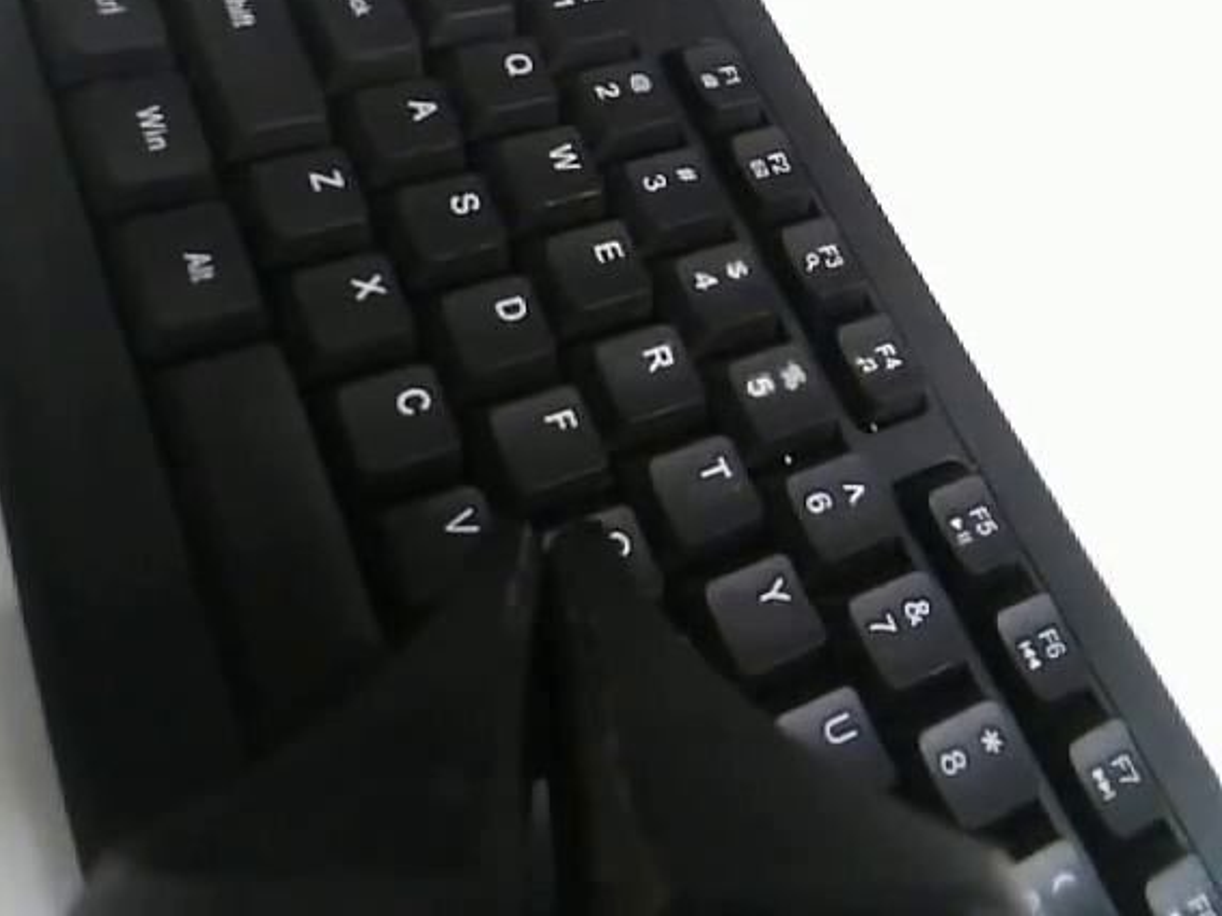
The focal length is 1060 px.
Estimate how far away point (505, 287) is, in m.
0.160
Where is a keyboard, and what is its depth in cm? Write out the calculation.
Pixel: (391, 227)
Edge pixels: (5, 513), (982, 385)
Size in pixels = √((982 - 5)² + (513 - 385)²) = 985 px
True size ≈ 14.8 cm
Distance = focal length × true size / size in pixels = 1060 × 14.8 / 985 = 15.9 cm
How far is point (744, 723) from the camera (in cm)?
7.5
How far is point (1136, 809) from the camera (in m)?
0.148
